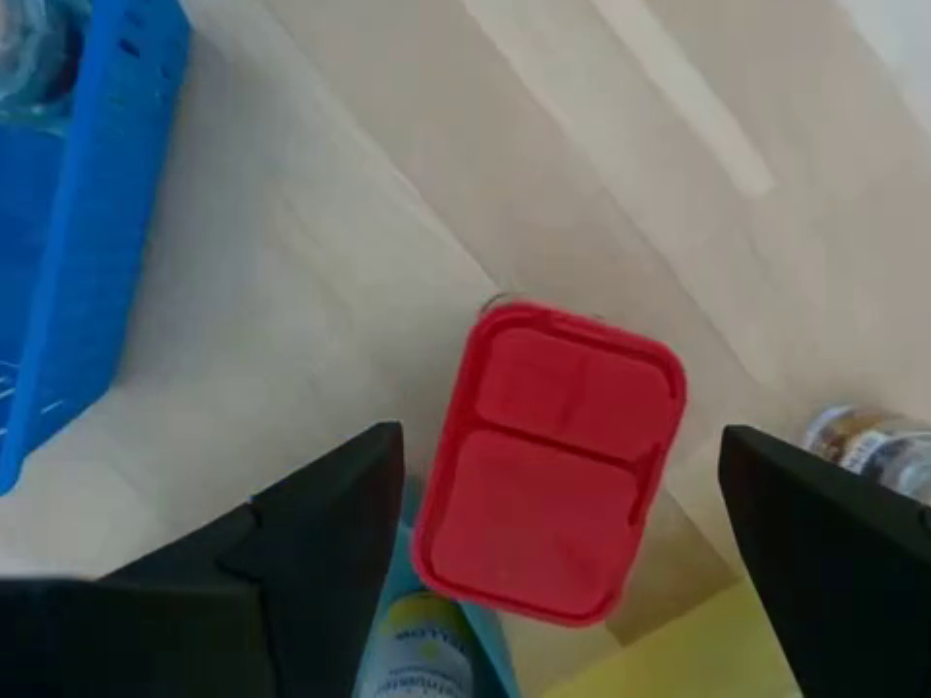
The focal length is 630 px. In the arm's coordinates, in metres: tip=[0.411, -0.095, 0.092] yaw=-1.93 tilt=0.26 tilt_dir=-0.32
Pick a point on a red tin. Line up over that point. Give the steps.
Red tin: at (547, 466)
Going straight down, the gripper lands at: (561, 427)
Gap right in the picture ≈ -0.002 m
Gap up in the picture ≈ -0.008 m
Picture right, in the arm's axes = (cos(yaw), sin(yaw)) = (cos(-1.93), sin(-1.93)) = (-0.352, -0.936)
Picture up, in the arm's axes = (-sin(yaw), cos(yaw)) = (0.936, -0.352)
Move = gap right × picture right + gap up × picture up = -0.002 × (-0.352, -0.936) + (-0.008) × (0.936, -0.352) = (-0.007, 0.005) m
Target = tip + move = (0.411, -0.095) + (-0.007, 0.005) = (0.404, -0.090) m
Length of the move = √((-0.007)² + 0.005²) = 0.009 m
Lined up to begin with (within 0.02 m)? 0.009 < 0.02, so yes
